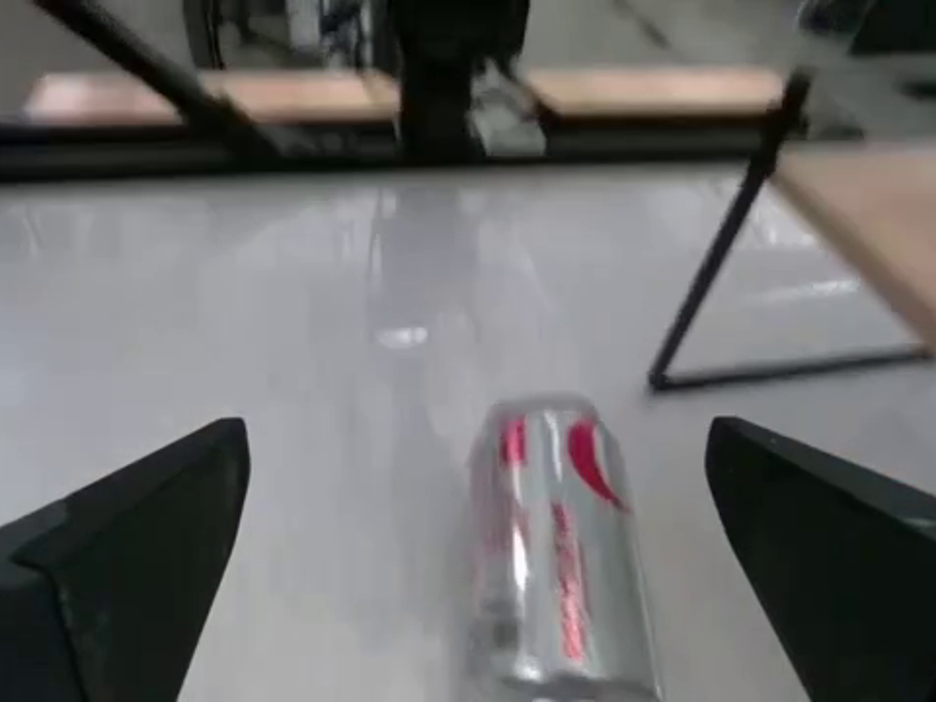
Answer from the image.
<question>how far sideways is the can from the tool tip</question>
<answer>1.5 in to the right.</answer>
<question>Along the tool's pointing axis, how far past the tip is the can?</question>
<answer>Approximately 3.4 in.</answer>
